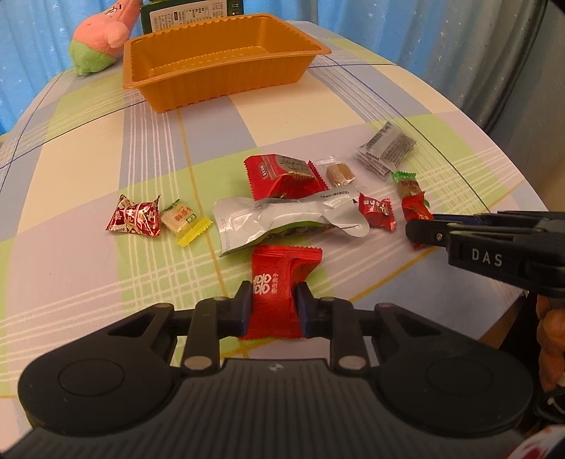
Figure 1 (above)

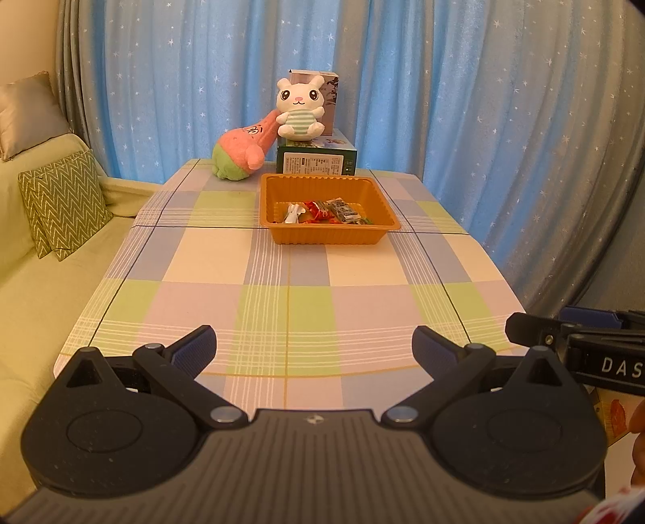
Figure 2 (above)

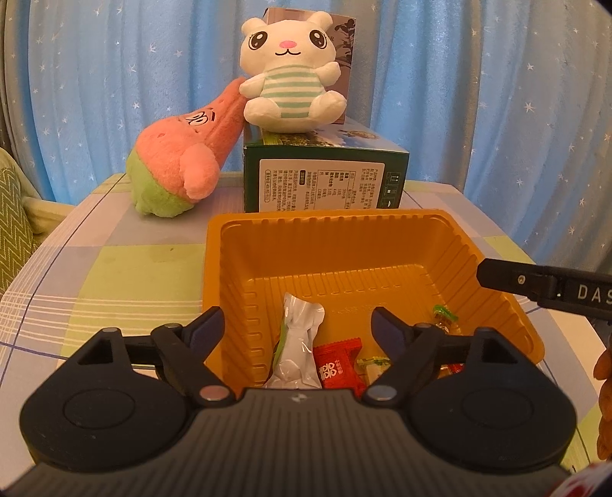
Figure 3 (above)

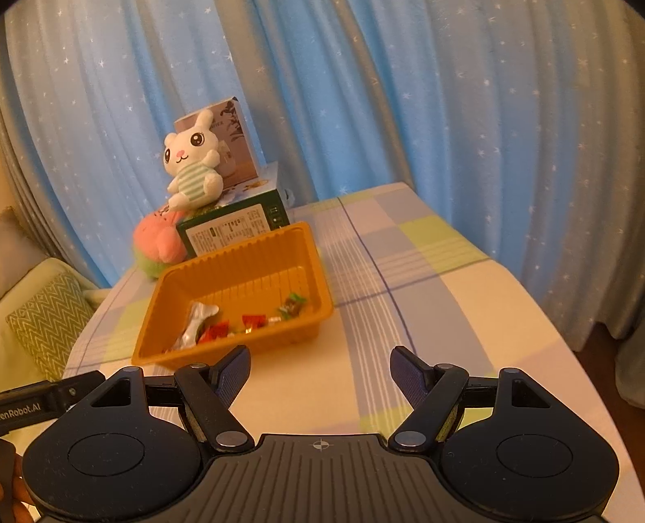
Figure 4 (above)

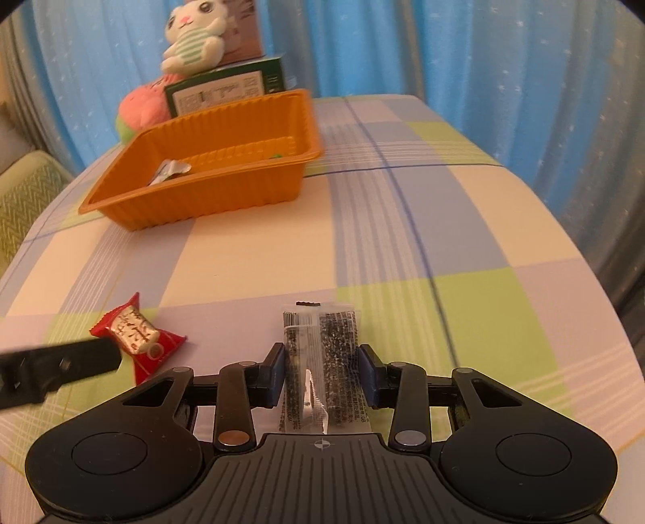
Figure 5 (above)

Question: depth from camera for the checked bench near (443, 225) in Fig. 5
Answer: It's 0.257 meters away.

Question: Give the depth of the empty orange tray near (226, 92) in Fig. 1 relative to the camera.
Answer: Estimated at 0.314 meters.

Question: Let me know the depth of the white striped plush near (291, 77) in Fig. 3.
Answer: Close to 0.290 meters.

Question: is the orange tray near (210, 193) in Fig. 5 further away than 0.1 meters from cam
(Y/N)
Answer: Y

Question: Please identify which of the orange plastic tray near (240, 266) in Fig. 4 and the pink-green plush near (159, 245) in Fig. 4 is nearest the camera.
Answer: Should be the orange plastic tray.

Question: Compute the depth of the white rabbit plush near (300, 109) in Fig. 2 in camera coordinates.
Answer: Depth: 0.696 meters.

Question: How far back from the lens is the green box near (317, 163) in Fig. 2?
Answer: 0.740 meters.

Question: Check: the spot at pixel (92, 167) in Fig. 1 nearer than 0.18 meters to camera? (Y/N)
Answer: N

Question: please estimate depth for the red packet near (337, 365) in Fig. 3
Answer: Roughly 0.200 meters.

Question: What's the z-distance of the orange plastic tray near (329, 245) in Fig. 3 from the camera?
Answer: Around 0.295 meters.

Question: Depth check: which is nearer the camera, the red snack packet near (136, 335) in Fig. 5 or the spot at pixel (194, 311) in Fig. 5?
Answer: The red snack packet near (136, 335) in Fig. 5 is nearer the lens.

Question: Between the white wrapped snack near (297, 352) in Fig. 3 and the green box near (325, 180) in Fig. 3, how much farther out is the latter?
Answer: By about 0.120 meters.

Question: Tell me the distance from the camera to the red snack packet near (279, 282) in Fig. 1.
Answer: 0.145 meters.

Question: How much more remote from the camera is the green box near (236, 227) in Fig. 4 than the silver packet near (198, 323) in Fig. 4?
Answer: by 0.111 meters

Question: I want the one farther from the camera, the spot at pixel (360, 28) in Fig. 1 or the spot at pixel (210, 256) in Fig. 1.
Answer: My answer is the spot at pixel (360, 28) in Fig. 1.

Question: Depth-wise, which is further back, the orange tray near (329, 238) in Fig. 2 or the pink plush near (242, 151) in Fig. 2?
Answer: The pink plush is farther.

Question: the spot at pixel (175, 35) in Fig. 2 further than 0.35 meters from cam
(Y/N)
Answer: Y

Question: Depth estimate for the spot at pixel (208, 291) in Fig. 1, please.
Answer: Its depth is about 0.174 meters.

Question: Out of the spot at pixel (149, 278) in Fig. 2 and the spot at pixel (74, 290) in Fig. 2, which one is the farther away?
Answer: The spot at pixel (74, 290) in Fig. 2 is the farther one.

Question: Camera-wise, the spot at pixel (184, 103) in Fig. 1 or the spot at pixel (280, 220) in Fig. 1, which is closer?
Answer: The spot at pixel (280, 220) in Fig. 1, by the look of it.

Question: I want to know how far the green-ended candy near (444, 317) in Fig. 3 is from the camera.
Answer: The green-ended candy near (444, 317) in Fig. 3 sits about 0.259 meters away.

